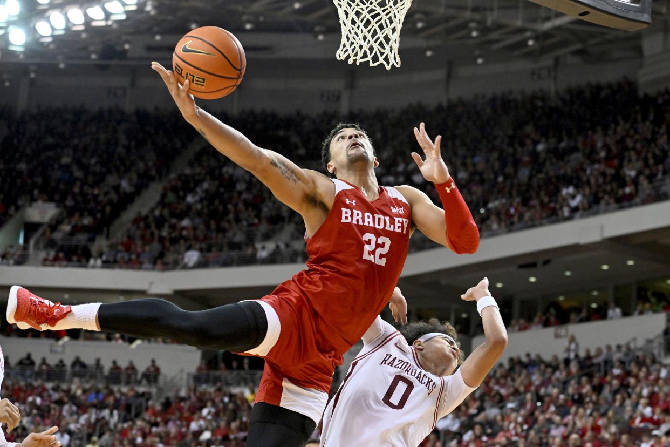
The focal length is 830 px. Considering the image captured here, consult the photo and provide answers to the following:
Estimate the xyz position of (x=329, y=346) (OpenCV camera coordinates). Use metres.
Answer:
(-0.03, 0.70, 4.66)

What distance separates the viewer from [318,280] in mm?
4613

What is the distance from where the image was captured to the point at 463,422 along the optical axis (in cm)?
1775

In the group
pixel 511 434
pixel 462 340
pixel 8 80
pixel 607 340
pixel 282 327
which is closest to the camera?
pixel 282 327

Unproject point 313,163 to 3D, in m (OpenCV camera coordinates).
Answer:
(-0.81, -2.26, 31.39)

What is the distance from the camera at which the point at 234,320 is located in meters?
4.29

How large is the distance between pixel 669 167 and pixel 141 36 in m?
22.0

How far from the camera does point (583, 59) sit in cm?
3030

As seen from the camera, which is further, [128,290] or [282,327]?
[128,290]

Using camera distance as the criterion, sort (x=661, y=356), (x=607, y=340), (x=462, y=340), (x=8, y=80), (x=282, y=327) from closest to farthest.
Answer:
(x=282, y=327)
(x=661, y=356)
(x=607, y=340)
(x=462, y=340)
(x=8, y=80)

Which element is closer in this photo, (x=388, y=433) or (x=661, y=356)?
(x=388, y=433)

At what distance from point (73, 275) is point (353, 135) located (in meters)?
24.7

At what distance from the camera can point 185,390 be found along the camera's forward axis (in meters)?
25.8

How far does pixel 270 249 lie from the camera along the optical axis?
89.9 feet

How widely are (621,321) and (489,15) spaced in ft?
35.3

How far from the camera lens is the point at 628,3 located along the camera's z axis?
6.35 m

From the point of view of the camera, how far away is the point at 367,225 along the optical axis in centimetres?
476

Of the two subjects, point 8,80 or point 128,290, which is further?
point 8,80

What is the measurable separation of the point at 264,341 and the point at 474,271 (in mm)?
20779

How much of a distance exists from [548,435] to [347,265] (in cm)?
1209

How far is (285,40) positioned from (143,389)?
49.6 ft

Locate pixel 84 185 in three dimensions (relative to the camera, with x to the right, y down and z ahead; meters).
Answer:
(-9.70, -1.48, 32.06)

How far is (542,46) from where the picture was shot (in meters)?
29.8
